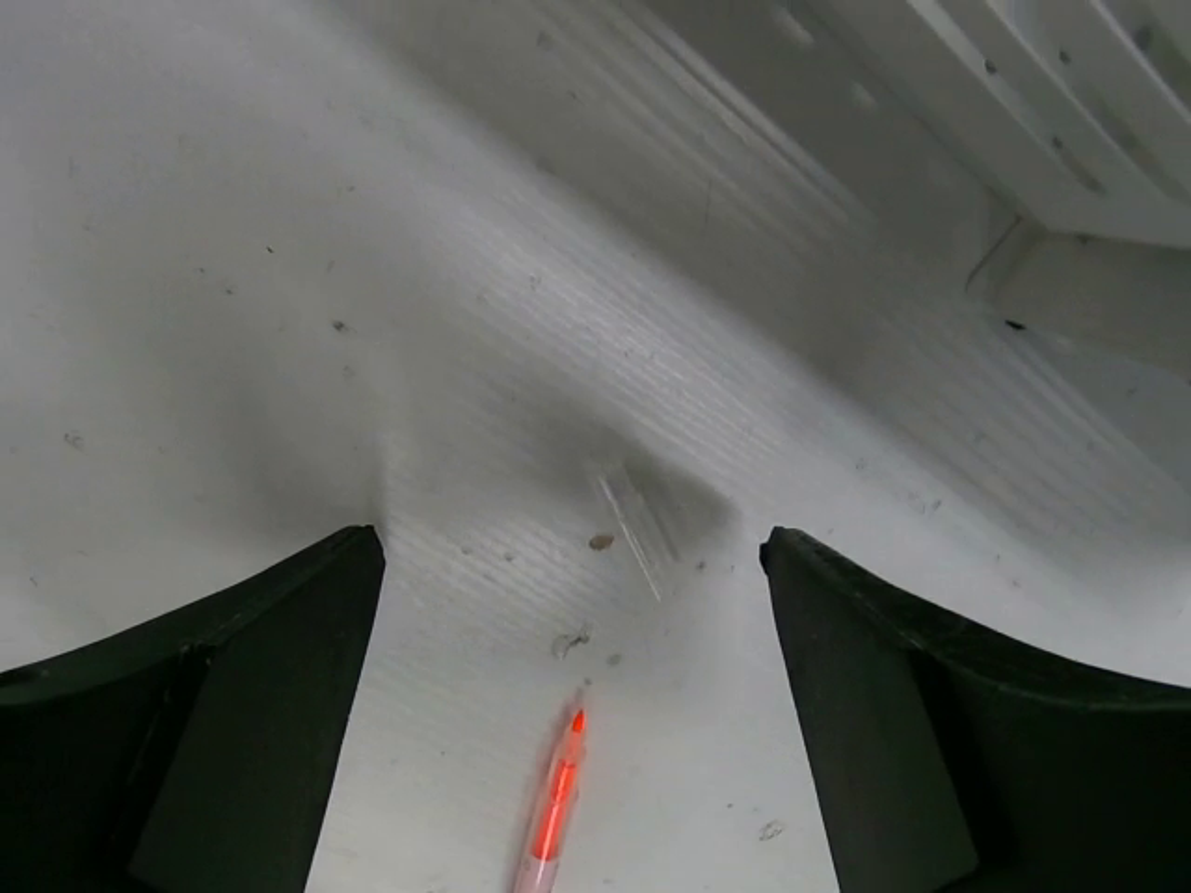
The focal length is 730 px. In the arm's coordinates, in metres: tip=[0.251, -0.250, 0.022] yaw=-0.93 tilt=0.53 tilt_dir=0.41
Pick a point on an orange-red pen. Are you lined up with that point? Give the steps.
Orange-red pen: at (555, 804)
Going straight down, the gripper lands at: (567, 514)
Gap right in the picture ≈ -0.005 m
Gap up in the picture ≈ -0.082 m
Picture right, in the arm's axes = (cos(yaw), sin(yaw)) = (cos(-0.93), sin(-0.93)) = (0.598, -0.802)
Picture up, in the arm's axes = (-sin(yaw), cos(yaw)) = (0.802, 0.598)
Move = gap right × picture right + gap up × picture up = -0.005 × (0.598, -0.802) + (-0.082) × (0.802, 0.598) = (-0.069, -0.045) m
New position = tip + move = (0.251, -0.250) + (-0.069, -0.045) = (0.182, -0.295) m
Length of the move = √((-0.069)² + (-0.045)²) = 0.082 m
Lined up (within 0.02 m)? 0.082 ≥ 0.02, so no
